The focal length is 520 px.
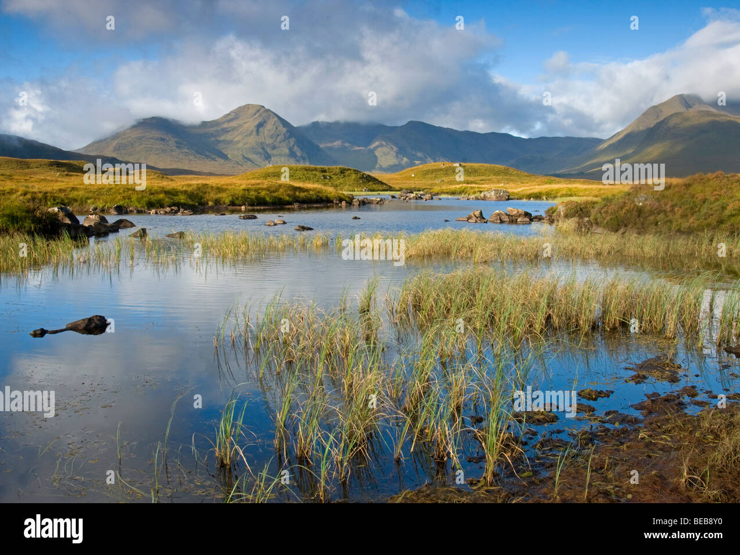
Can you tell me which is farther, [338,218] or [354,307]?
[338,218]

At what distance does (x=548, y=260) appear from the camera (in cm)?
2239

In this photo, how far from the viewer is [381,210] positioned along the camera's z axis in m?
64.2

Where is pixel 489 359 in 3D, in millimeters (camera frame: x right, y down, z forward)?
(2278, 1558, 9791)

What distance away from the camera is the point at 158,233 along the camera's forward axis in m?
33.0

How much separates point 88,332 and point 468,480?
9785 millimetres

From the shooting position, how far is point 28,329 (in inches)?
478

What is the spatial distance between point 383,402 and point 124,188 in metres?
63.0

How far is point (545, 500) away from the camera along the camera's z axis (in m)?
5.37

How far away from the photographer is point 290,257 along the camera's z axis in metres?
23.8

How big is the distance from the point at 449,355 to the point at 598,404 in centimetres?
283

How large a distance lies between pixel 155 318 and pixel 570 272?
14.4 meters

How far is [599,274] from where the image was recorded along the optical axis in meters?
18.7

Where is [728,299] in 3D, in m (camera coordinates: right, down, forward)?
(8.17, 0.49, 11.73)

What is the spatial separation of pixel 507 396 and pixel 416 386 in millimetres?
1407

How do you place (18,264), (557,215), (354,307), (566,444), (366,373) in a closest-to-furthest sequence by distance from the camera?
(566,444), (366,373), (354,307), (18,264), (557,215)

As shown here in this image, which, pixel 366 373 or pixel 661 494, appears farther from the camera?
pixel 366 373

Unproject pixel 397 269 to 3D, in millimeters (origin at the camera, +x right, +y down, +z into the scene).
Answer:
(1090, -295, 20103)

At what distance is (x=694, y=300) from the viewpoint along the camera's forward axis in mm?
12194

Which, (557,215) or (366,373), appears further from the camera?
(557,215)

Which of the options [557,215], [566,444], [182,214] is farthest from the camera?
[182,214]

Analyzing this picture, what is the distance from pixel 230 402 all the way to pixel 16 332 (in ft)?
22.8

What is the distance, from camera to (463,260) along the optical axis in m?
22.0
